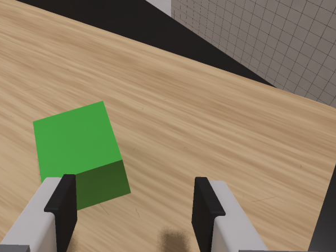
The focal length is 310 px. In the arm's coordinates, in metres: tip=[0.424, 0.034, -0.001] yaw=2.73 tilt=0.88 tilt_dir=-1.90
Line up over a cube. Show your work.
Cube: at (82, 153)
Going straight down, the gripper lands at: (144, 237)
Gap right in the picture ~ -0.033 m
Gap up in the picture ~ 0.037 m
Picture right, in the arm's axes = (cos(yaw), sin(yaw)) = (cos(2.73), sin(2.73)) = (-0.916, 0.400)
Picture up, in the arm's axes = (-sin(yaw), cos(yaw)) = (-0.400, -0.916)
Move = gap right * picture right + gap up * picture up = -0.033 * (-0.916, 0.400) + 0.037 * (-0.400, -0.916) = (0.015, -0.047) m
Target = tip + move = (0.424, 0.034) + (0.015, -0.047) = (0.439, -0.013) m
Distance to move = sqrt(0.015**2 + (-0.047)**2) = 0.049 m
Lined up to begin with (within 0.02 m)? 0.049 >= 0.02, so no
